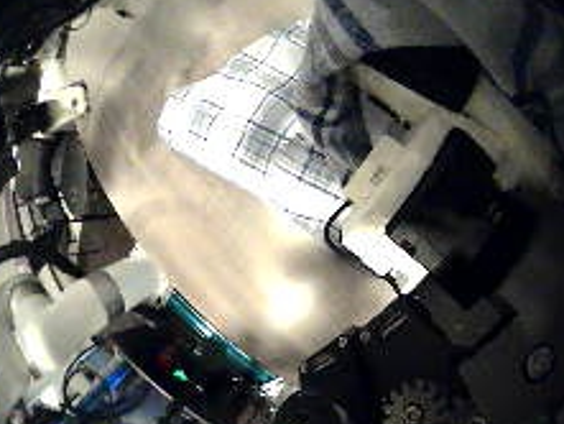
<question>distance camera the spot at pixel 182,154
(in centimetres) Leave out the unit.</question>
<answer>21.9</answer>
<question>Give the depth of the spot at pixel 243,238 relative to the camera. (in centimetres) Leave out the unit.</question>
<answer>21.9</answer>
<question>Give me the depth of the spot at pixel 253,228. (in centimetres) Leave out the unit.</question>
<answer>21.4</answer>
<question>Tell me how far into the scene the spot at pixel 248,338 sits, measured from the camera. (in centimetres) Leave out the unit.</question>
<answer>24.5</answer>
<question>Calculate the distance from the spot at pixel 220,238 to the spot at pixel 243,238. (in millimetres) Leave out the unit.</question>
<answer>31</answer>
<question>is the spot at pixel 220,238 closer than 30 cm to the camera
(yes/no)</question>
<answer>Yes.</answer>
